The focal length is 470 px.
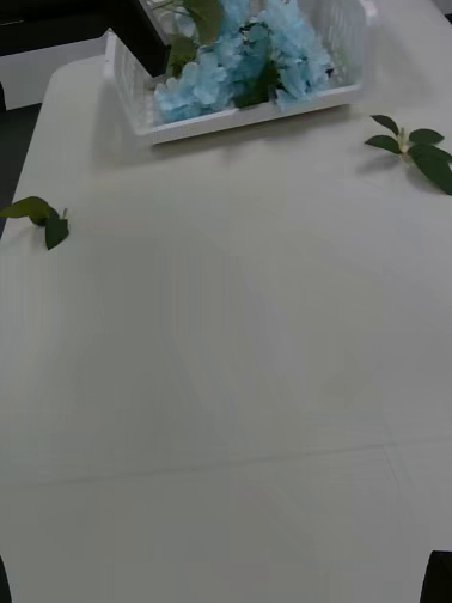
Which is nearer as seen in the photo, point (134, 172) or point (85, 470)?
point (85, 470)

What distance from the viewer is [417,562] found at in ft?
1.104

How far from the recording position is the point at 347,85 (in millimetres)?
727

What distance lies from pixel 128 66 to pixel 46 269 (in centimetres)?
38.1

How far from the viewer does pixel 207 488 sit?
39.3 centimetres

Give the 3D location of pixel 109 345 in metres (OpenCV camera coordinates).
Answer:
(-0.128, 0.048, 0.509)

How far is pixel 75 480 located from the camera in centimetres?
41.5

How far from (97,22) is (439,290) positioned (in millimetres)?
390

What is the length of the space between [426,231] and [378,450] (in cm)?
27.0

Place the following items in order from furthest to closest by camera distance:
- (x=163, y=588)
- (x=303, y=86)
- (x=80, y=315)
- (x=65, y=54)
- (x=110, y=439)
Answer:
(x=65, y=54) > (x=303, y=86) > (x=80, y=315) > (x=110, y=439) > (x=163, y=588)

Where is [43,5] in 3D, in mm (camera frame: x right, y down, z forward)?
(-98, -159, 256)

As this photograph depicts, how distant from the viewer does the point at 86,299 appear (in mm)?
557

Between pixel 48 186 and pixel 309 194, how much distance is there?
15.58 inches

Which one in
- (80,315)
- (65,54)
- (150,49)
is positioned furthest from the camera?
(65,54)

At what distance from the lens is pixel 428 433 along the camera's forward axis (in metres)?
0.396

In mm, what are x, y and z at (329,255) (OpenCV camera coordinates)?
(116, -51, 542)

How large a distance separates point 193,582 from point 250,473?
97 mm

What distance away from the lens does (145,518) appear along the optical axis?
38.4cm

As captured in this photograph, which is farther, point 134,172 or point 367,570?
point 134,172

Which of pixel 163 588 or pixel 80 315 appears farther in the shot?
pixel 80 315

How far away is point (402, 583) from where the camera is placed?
0.330 m

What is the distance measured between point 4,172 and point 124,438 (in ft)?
7.045

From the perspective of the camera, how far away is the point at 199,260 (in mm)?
570
